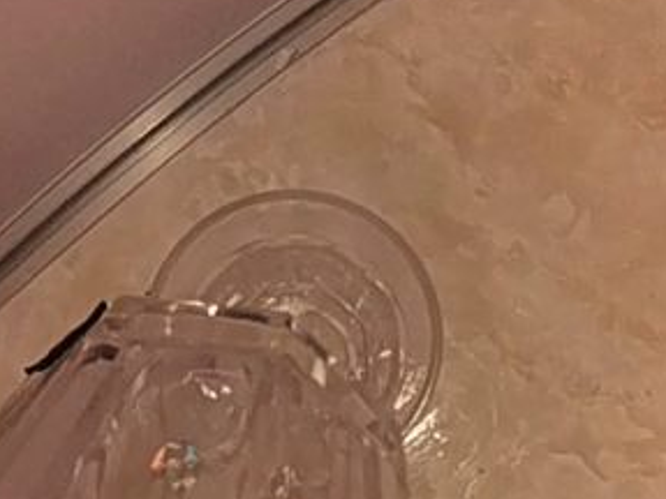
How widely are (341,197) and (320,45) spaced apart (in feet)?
0.23

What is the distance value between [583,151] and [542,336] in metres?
0.08

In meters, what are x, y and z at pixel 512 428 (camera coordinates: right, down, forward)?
(0.069, 0.069, 0.307)

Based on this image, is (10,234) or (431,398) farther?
(10,234)

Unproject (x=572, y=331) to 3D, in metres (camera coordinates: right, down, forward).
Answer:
(0.095, 0.032, 0.316)

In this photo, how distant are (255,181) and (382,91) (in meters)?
0.06

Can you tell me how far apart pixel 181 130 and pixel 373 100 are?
0.264 feet

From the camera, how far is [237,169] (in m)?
0.33

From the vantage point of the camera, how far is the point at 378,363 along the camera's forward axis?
0.31 metres

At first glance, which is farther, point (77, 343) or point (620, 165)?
point (620, 165)

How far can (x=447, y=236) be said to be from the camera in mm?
322

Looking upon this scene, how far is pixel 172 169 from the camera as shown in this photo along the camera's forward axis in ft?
1.07

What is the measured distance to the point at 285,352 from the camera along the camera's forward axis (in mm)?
305

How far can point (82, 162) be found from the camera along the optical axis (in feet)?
1.14

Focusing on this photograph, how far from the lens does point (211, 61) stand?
1.194 ft

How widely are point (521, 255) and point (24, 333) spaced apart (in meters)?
0.20

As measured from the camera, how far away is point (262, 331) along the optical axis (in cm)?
30.8

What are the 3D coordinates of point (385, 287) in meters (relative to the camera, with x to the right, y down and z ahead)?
(0.020, 0.015, 0.317)

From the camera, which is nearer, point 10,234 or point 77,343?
point 77,343

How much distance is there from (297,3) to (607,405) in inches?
8.97

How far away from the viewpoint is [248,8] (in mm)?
361
